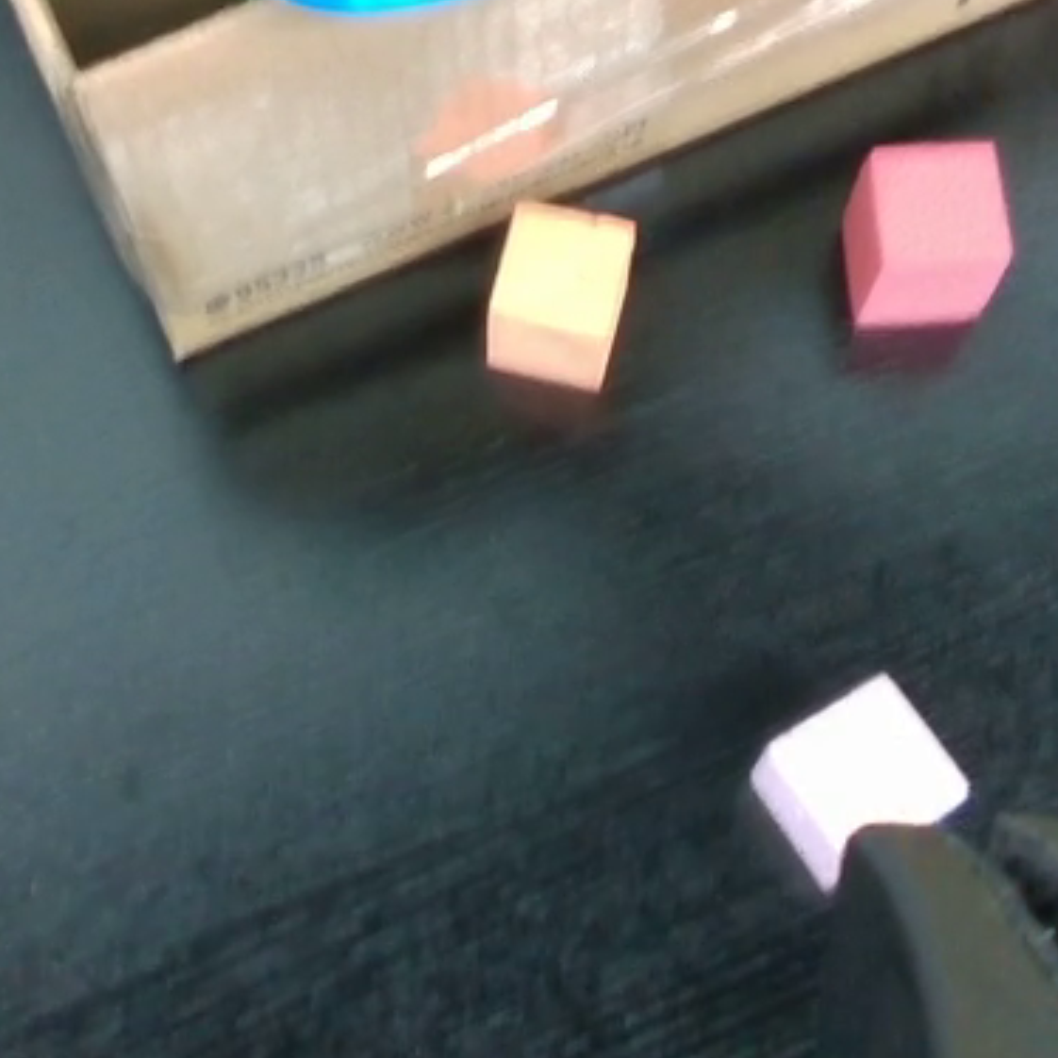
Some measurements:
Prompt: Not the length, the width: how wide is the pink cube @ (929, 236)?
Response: 0.045m

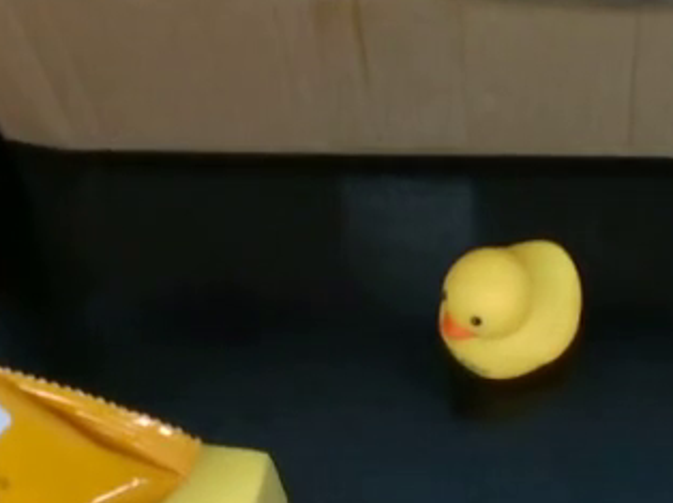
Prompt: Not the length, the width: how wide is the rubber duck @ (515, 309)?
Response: 0.050m

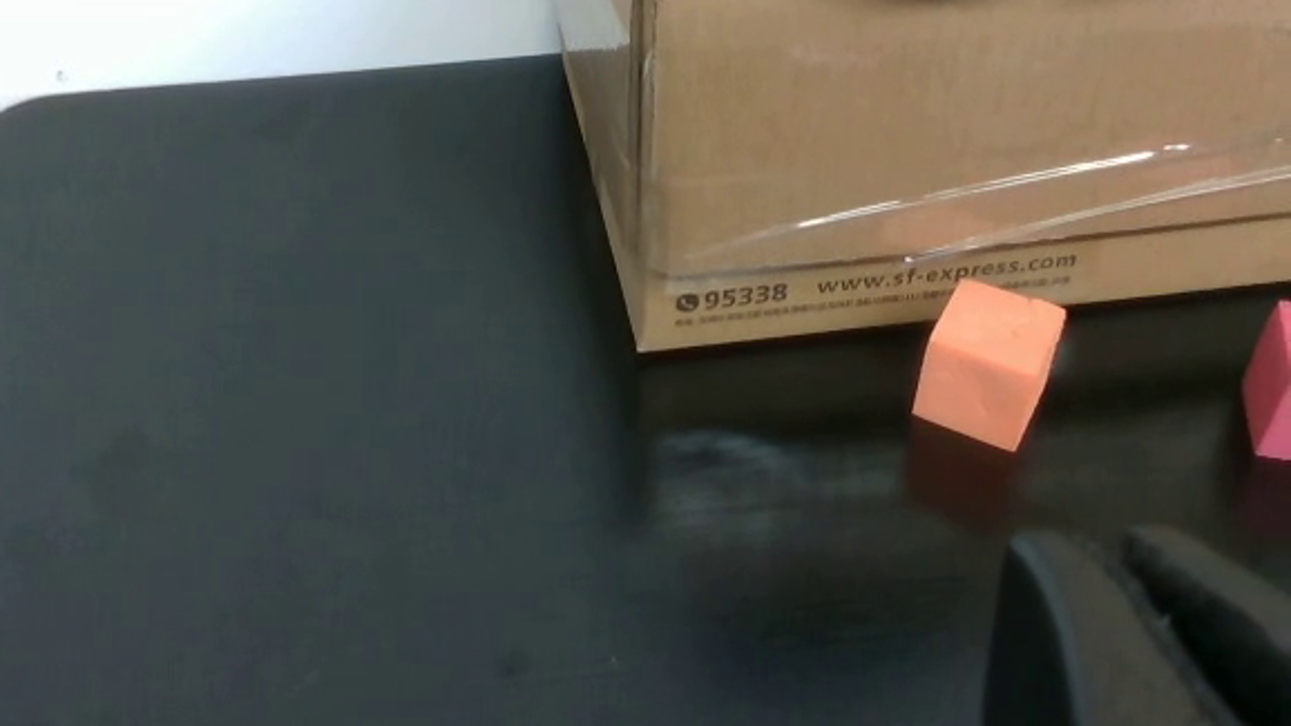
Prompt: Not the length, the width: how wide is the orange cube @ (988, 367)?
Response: 0.039m

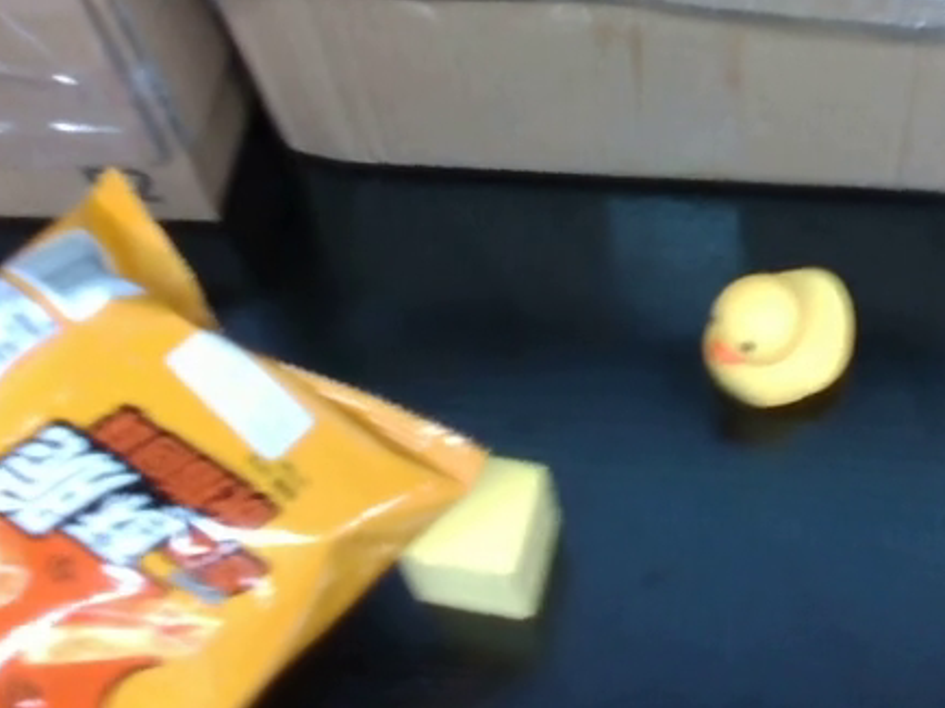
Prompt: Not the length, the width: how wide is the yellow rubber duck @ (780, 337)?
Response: 0.051m

